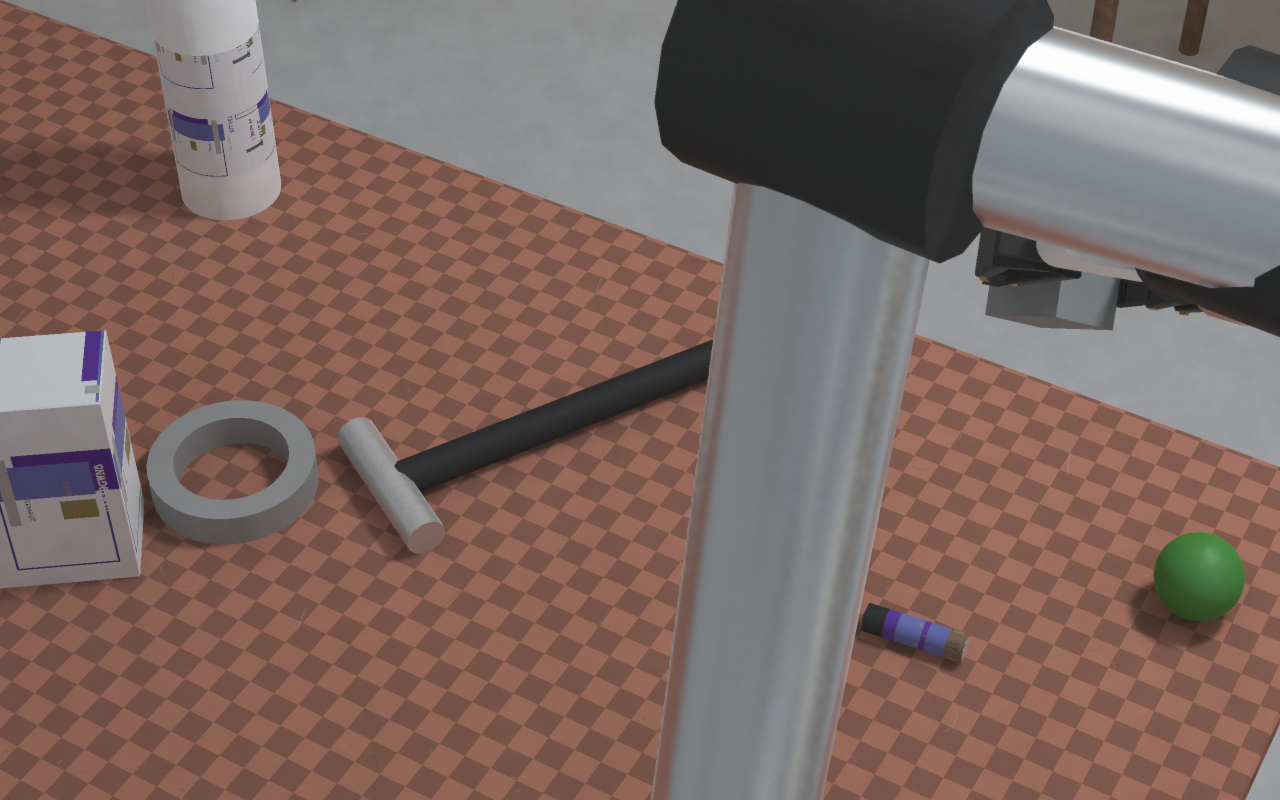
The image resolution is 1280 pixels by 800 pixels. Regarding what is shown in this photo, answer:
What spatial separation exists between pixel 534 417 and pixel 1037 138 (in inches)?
31.30

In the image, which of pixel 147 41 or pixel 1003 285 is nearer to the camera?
pixel 1003 285

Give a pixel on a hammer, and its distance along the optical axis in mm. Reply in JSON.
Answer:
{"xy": [501, 441], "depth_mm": 1476}

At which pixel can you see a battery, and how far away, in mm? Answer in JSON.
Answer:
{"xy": [915, 632], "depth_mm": 1364}

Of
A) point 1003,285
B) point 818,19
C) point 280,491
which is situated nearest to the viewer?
point 818,19

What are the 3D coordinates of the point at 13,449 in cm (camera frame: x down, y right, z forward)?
(3.0, -37.5, 132.9)

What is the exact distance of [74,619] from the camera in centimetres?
139.3

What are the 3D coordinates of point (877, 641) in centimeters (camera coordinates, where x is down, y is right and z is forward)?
(15.0, 14.8, 138.0)

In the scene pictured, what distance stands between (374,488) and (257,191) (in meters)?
0.329

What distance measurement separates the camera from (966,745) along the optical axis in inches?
52.06

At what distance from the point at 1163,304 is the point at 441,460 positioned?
59.2 cm

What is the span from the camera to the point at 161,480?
1.447 metres

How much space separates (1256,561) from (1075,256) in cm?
58.3

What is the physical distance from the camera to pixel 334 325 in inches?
62.67

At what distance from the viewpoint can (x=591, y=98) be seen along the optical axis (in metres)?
3.029

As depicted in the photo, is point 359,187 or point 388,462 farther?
point 359,187

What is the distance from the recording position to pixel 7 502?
1.358m

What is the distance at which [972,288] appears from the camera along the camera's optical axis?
9.006ft

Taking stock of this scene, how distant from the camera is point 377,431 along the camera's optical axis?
1484 millimetres
